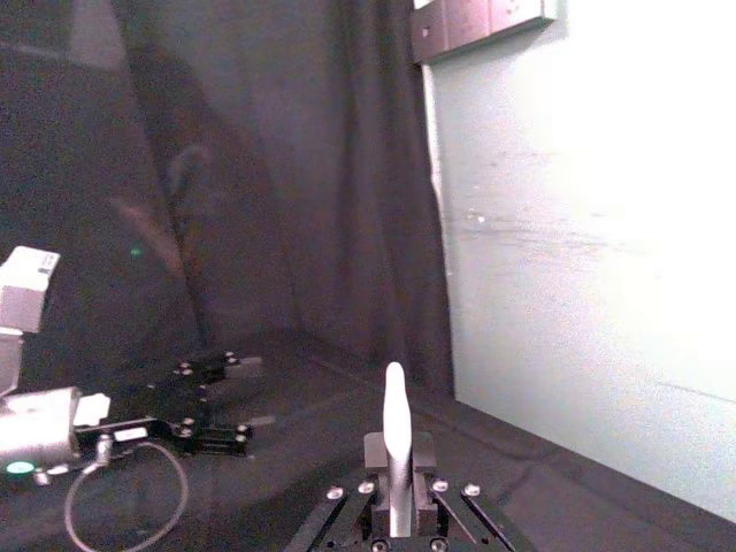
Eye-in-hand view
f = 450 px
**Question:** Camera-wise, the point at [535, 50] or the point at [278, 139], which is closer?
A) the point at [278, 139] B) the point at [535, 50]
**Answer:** B)

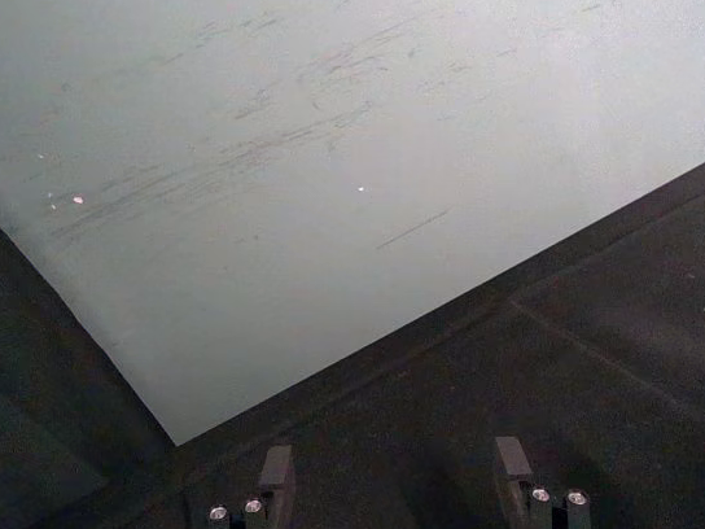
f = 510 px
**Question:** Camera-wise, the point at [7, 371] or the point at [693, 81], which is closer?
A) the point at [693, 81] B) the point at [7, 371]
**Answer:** B)

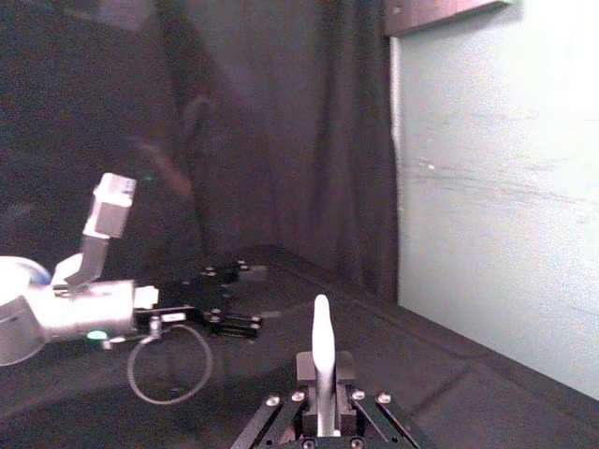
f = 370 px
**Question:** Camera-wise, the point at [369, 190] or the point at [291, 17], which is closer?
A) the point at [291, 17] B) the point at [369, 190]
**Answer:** A)

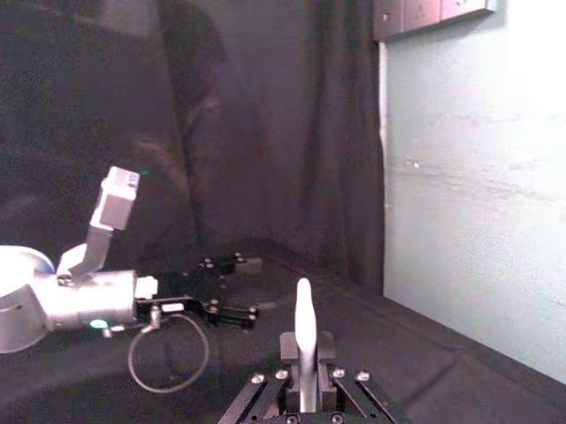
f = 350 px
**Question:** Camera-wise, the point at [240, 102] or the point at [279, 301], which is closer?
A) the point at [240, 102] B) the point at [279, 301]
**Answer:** B)

